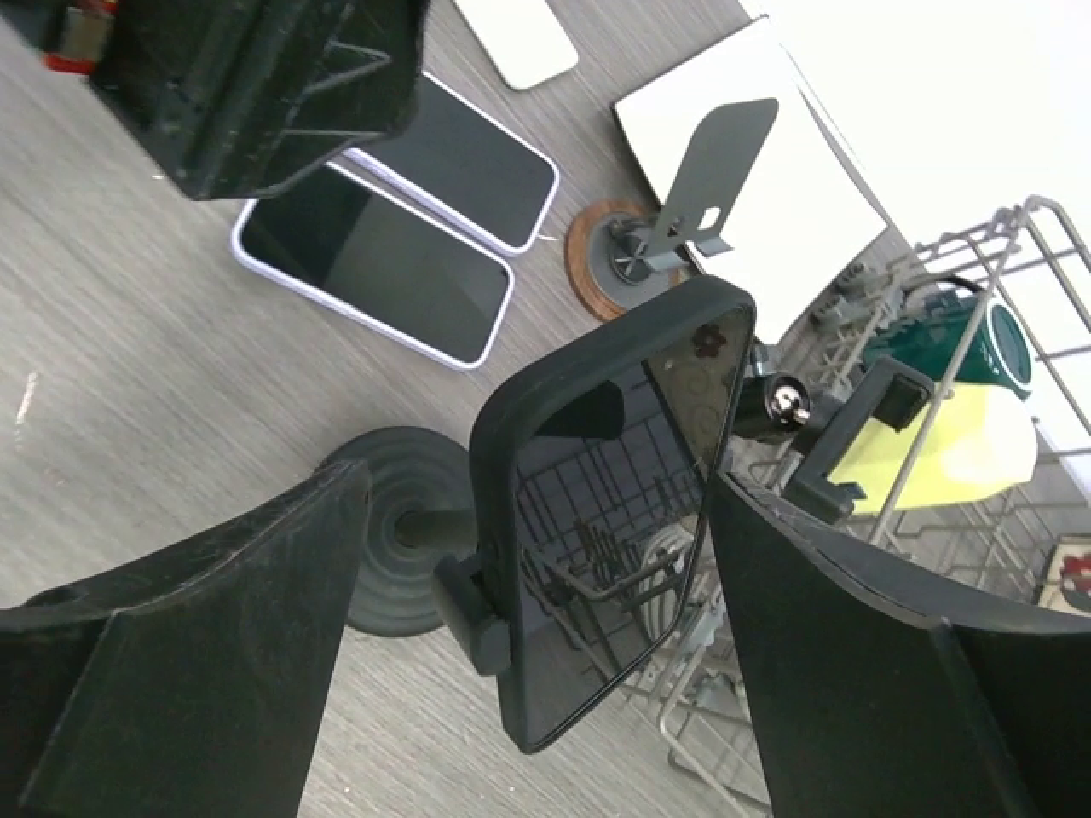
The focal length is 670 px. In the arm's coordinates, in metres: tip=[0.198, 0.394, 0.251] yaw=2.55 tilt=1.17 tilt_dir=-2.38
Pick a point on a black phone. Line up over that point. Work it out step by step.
Black phone: pixel (592, 524)
Where the gripper would land: (535, 489)
Offset right in the picture: about 0.020 m
Offset up in the picture: about -0.006 m
Picture right, in the arm's axes = (cos(yaw), sin(yaw)) = (cos(2.55), sin(2.55)) = (-0.830, 0.558)
Picture up, in the arm's axes = (-sin(yaw), cos(yaw)) = (-0.558, -0.830)
Move = offset right * picture right + offset up * picture up = 0.020 * (-0.830, 0.558) + (-0.006) * (-0.558, -0.830) = (-0.013, 0.016) m
Target = tip + move = (0.198, 0.394) + (-0.013, 0.016) = (0.185, 0.410) m
Length of the move = sqrt((-0.013)^2 + 0.016^2) = 0.021 m
Lined up before the move (within 0.02 m)? 0.021 >= 0.02, so no
